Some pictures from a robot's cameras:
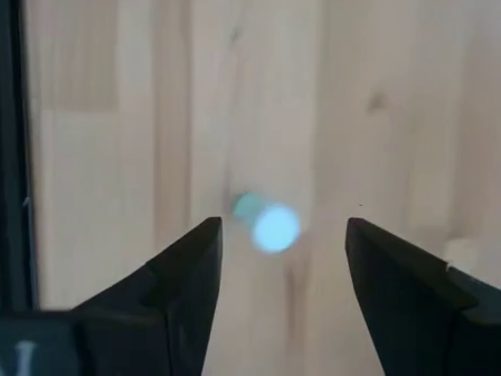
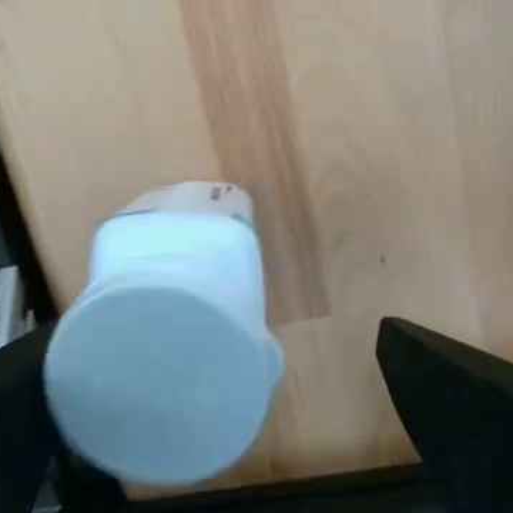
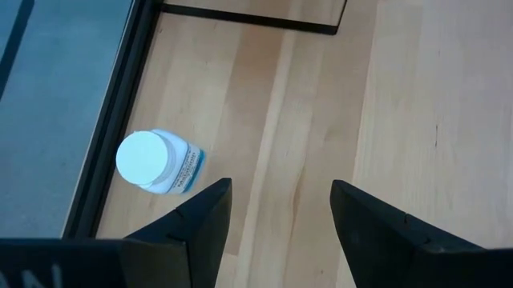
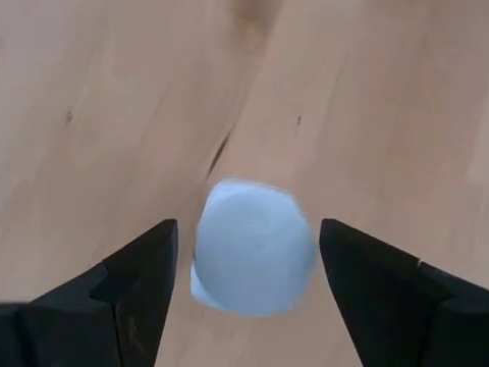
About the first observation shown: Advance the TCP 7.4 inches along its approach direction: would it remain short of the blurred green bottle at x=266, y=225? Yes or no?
no
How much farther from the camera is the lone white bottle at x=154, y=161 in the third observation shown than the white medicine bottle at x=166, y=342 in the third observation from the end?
4.4 inches
